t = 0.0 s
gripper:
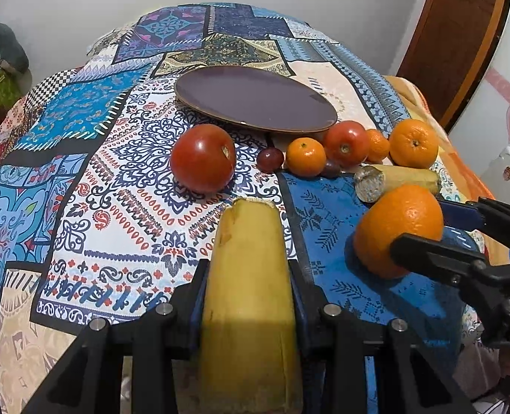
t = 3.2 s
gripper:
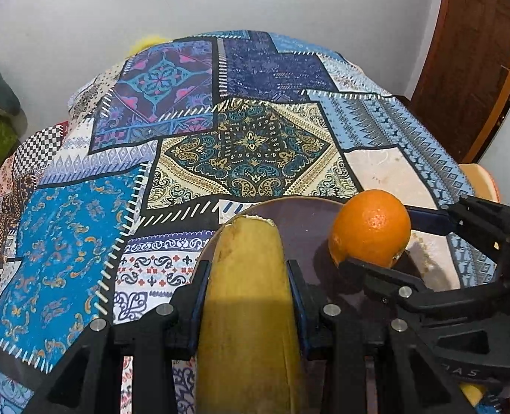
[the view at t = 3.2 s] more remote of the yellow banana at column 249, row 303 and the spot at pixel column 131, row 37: spot at pixel column 131, row 37
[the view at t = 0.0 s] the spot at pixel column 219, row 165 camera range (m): 0.142
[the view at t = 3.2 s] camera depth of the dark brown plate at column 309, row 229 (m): 0.192
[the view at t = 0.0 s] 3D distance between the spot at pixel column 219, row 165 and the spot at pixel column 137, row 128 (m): 0.132
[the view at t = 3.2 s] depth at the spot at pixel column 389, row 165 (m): 0.257
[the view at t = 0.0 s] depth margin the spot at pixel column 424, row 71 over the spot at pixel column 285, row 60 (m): 0.965
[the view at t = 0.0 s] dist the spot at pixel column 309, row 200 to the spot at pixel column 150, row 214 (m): 0.114
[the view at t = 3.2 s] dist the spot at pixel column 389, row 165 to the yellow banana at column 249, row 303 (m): 0.266
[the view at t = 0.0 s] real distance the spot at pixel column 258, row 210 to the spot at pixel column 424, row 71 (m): 2.276
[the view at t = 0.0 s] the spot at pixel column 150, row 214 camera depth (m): 0.139
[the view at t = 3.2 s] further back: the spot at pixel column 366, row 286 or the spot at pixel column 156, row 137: spot at pixel column 156, row 137
